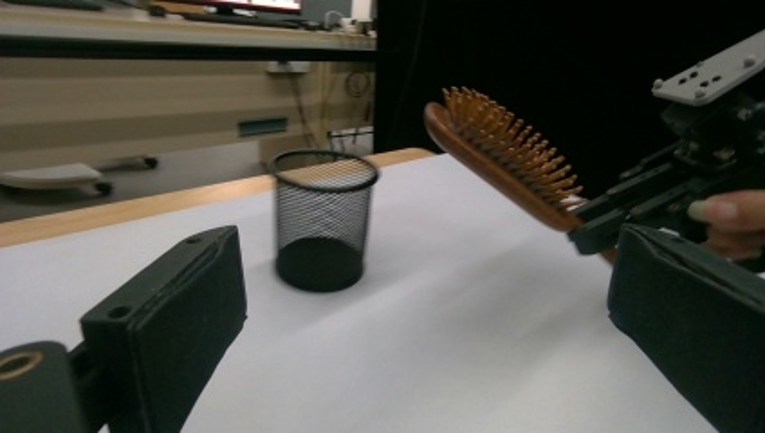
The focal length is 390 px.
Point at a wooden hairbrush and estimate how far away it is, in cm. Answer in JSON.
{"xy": [489, 139], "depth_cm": 25.0}
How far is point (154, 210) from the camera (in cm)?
44.7
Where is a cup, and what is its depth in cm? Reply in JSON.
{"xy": [336, 248], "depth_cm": 31.0}
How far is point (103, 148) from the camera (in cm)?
125.1
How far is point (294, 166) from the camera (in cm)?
33.8
